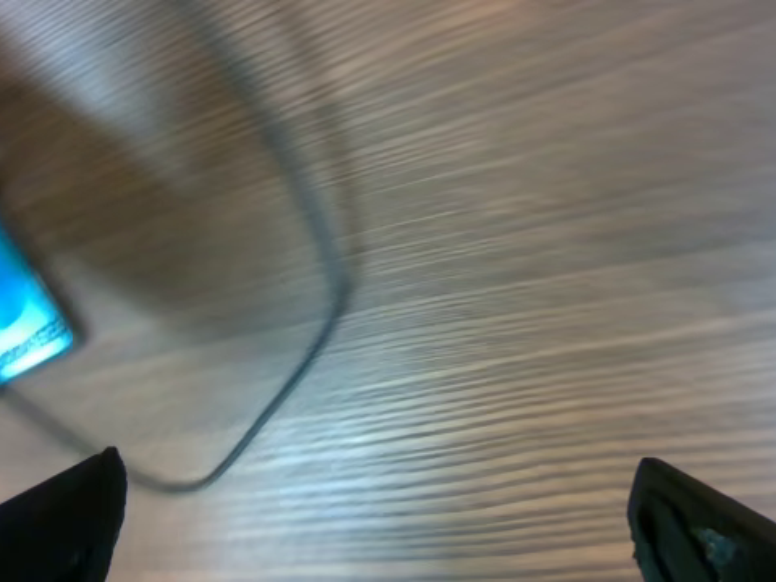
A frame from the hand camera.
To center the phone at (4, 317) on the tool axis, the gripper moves 0.199 metres to the left and 0.056 metres down.
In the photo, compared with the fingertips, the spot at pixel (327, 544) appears lower.
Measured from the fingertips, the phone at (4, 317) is 0.268 metres away.
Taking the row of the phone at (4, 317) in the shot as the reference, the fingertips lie below it.
